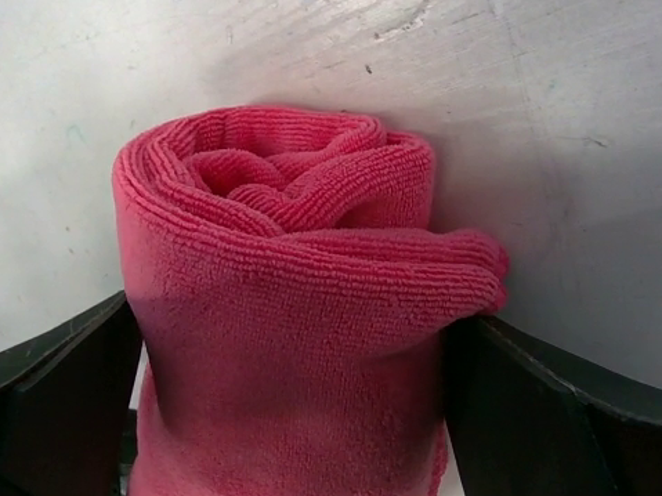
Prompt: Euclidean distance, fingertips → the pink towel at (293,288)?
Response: 5.1 cm

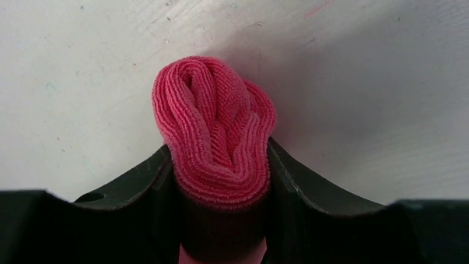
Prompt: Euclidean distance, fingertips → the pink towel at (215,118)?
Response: 2.2 cm

